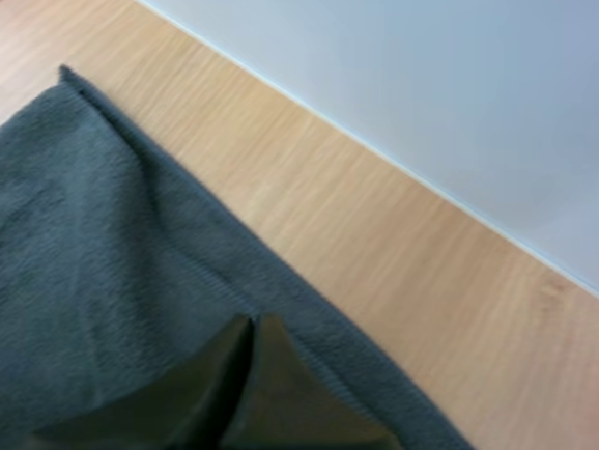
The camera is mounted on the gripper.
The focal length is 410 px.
camera range to the surface at (55, 262) - 175 millimeters
camera-to-surface at (31, 358) distance - 162 millimeters
the surface at (236, 242) camera depth - 174 millimeters
the surface at (251, 134) distance to camera - 193 millimeters
